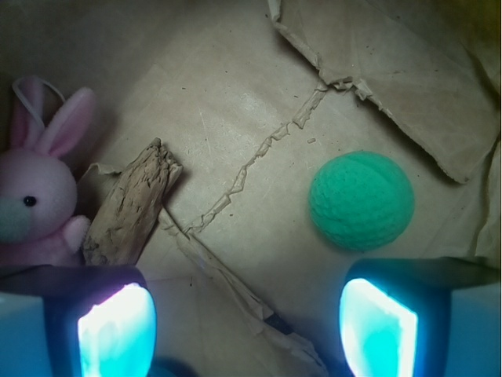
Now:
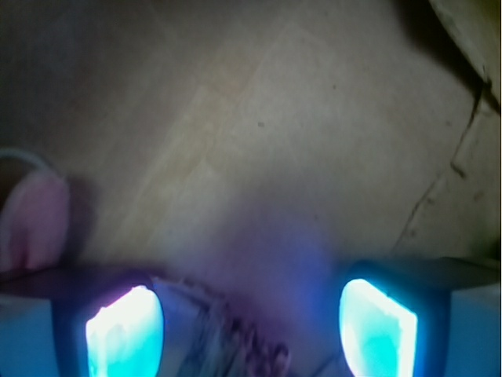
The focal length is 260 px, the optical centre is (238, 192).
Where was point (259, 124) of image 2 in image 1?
[182, 87]
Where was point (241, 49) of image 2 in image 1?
[179, 46]
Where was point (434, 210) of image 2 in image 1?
[275, 144]
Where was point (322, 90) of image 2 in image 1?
[220, 72]
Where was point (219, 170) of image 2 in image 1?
[157, 109]
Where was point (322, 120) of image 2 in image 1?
[217, 88]
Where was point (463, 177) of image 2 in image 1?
[299, 127]
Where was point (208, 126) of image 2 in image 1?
[155, 86]
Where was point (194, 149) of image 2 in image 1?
[146, 98]
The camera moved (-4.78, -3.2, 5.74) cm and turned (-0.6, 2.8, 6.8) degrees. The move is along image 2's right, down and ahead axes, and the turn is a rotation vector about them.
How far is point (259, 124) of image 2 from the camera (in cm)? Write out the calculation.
Same point in image 1: (182, 87)
Lens distortion: small
Corrected for the turn = (182, 87) rotated by (0.6, -2.8, -6.8) degrees = (156, 91)
Shift in x = 156 − 259 = -103 px
Pixels from centre = 156 − 238 = -82 px
Depth = (focal length × move right − pixels from centre × move ahead) / shift = (260 × (-4.78) − (-82) × 5.74) / (-103) = (-1242.8 − (-470.68)) / (-103) = -772.12 / (-103) = 7.5 cm
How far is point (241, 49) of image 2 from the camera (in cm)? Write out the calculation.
Same point in image 1: (179, 46)
Lens distortion: small
Corrected for the turn = (179, 46) rotated by (0.6, -2.8, -6.8) degrees = (148, 49)
Shift in x = 148 − 241 = -93 px
Pixels from centre = 148 − 238 = -90 px
Depth = (focal length × move right − pixels from centre × move ahead) / shift = (260 × (-4.78) − (-90) × 5.74) / (-93) = (-1242.8 − (-516.6)) / (-93) = -726.2 / (-93) = 7.8 cm
